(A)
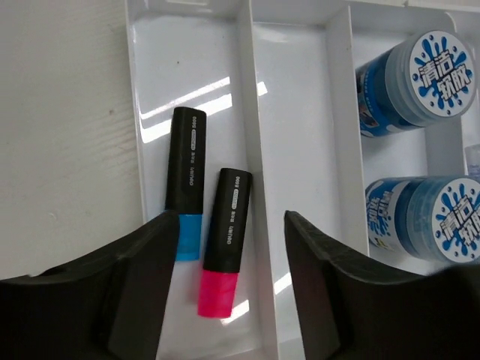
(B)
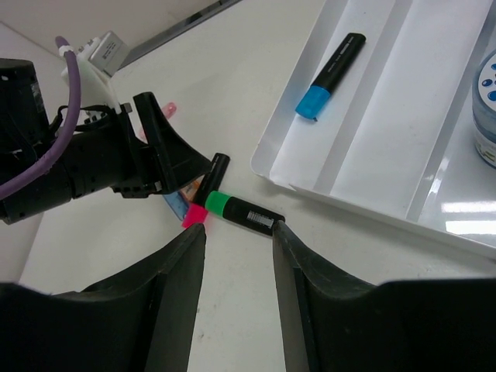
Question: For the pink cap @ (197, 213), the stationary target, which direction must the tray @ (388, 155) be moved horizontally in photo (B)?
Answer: left

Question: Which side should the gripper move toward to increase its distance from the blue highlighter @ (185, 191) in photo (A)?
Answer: right

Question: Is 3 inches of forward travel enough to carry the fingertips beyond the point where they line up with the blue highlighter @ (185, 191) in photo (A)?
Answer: yes

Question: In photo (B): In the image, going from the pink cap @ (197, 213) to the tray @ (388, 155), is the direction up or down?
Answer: up

